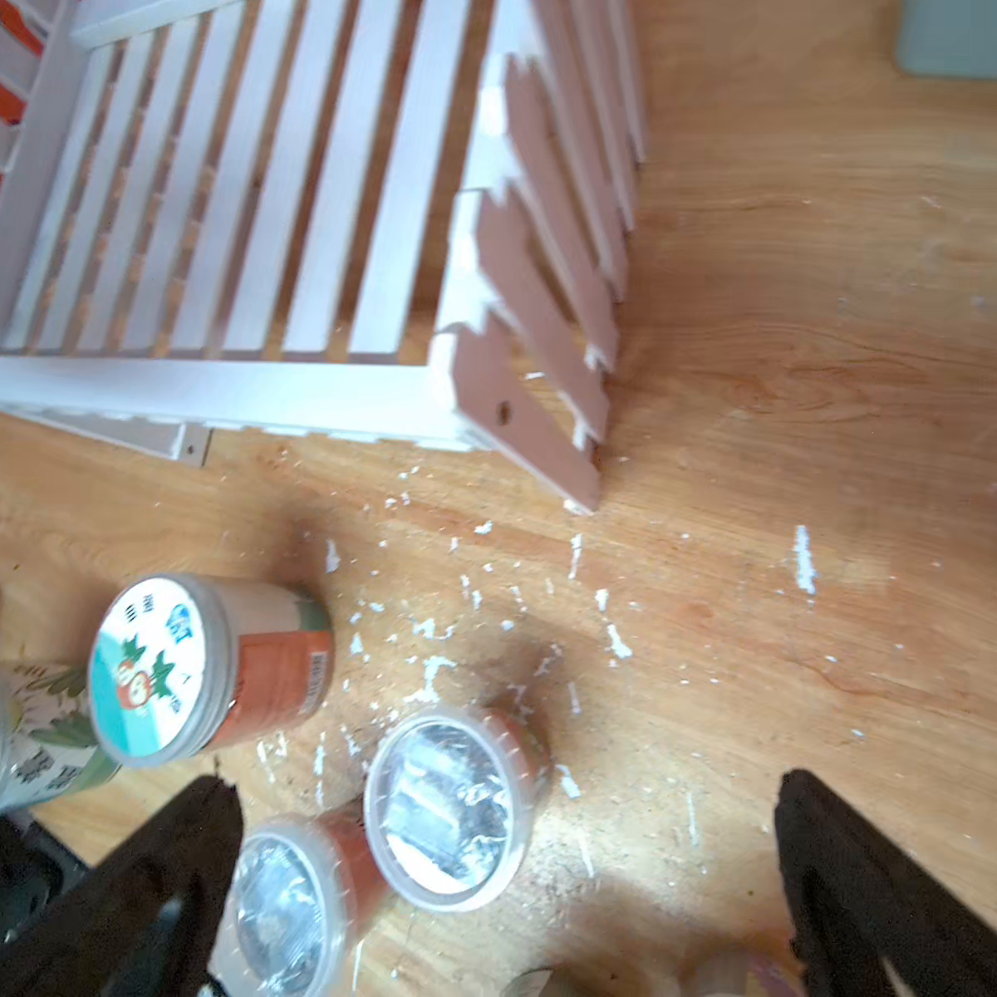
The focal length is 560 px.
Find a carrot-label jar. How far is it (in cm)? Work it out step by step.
Location: (211, 652)
Edge pixels: (185, 575), (231, 744)
Apparent size = √((231 − 185)² + (744 − 575)²) = 175 px
True size ≈ 7.9 cm
Distance = focal length × true size ÷ apparent size = 560 × 7.9 ÷ 175 = 25.3 cm
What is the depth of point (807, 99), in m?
0.286
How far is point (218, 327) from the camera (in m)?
0.222
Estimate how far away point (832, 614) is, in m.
0.238
